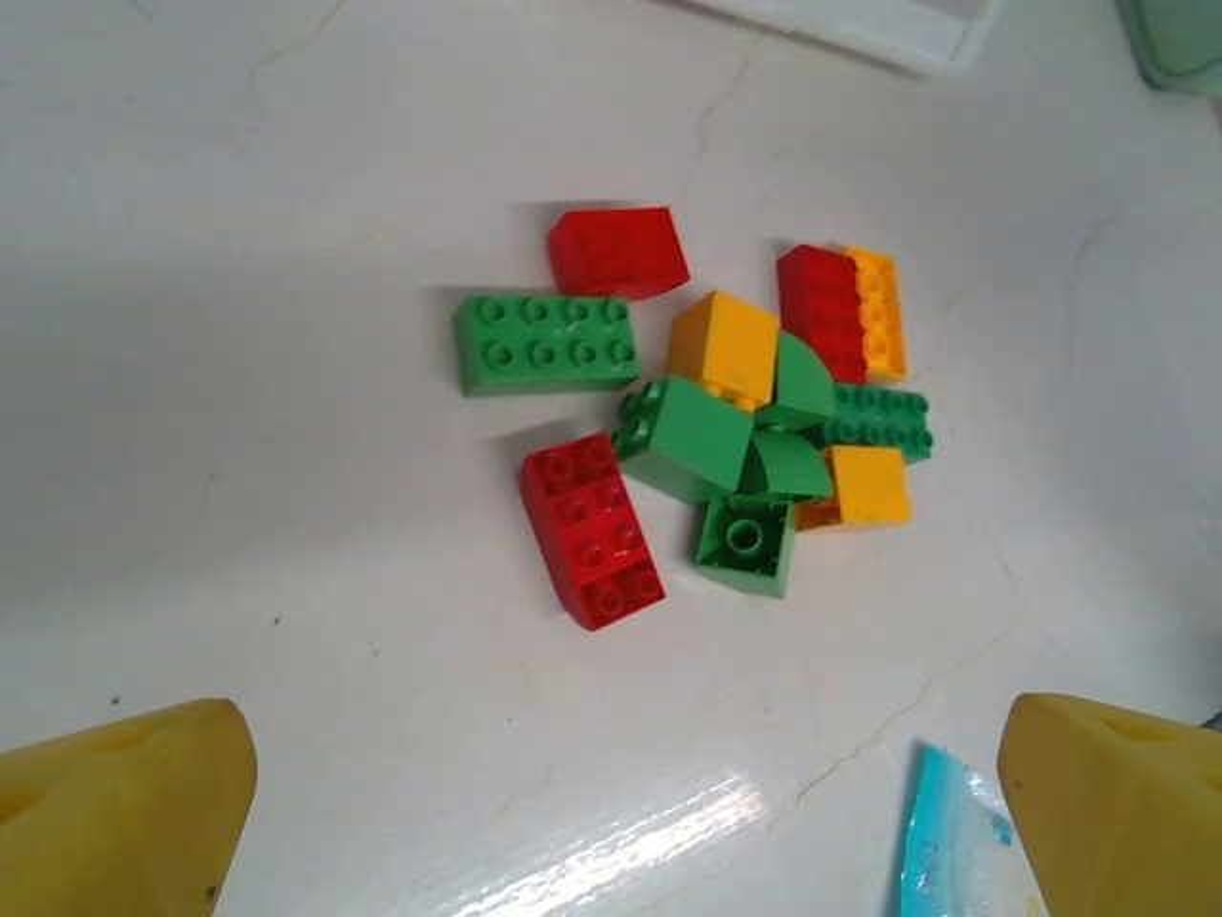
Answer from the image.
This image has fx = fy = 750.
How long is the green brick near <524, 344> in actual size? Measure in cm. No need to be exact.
Approximately 7 centimeters
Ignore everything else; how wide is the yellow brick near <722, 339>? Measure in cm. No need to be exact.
Approximately 4 centimeters
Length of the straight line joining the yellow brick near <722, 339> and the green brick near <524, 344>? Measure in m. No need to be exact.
Approximately 0.08 meters
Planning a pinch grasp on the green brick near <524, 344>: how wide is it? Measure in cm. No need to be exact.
Approximately 3 centimeters
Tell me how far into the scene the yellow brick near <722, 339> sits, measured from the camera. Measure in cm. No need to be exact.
Approximately 29 centimeters
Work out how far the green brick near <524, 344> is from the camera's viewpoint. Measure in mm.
Approximately 259 millimeters
